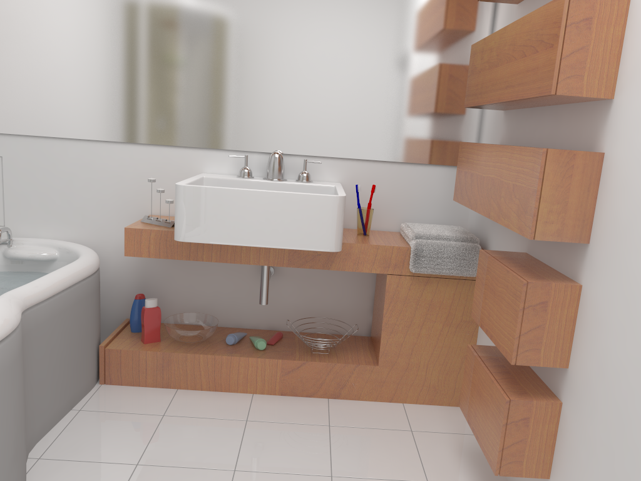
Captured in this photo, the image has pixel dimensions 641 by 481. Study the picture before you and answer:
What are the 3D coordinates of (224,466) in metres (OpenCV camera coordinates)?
(-0.33, 0.78, 1.92)

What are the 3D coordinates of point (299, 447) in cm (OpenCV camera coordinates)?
(-8, 77, 207)

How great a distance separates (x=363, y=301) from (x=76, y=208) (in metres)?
1.45

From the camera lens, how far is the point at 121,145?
102 inches

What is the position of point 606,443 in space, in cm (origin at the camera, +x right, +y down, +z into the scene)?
(70, 49, 136)

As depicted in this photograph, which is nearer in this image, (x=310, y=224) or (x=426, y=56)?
(x=310, y=224)

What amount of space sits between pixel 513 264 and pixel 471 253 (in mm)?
581

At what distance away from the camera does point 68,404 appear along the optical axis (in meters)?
2.18

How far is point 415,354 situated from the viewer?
2.42m

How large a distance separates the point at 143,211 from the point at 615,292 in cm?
205

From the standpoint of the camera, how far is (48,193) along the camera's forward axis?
263cm

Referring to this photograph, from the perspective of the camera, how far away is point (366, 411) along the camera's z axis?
237 cm

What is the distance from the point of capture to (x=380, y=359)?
2.43 meters

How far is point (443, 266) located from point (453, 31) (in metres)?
1.07

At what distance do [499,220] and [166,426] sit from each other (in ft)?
4.76

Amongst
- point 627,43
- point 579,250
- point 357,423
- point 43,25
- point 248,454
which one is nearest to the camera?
point 627,43

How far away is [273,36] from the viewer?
2494 mm

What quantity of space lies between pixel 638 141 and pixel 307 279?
1.69m

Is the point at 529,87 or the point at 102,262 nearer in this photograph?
the point at 529,87

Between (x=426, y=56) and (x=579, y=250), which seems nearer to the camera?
(x=579, y=250)

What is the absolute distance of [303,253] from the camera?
2.33 metres

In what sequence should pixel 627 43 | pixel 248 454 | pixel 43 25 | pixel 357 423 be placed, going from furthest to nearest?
pixel 43 25 > pixel 357 423 > pixel 248 454 > pixel 627 43

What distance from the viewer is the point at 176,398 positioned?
2.36 m
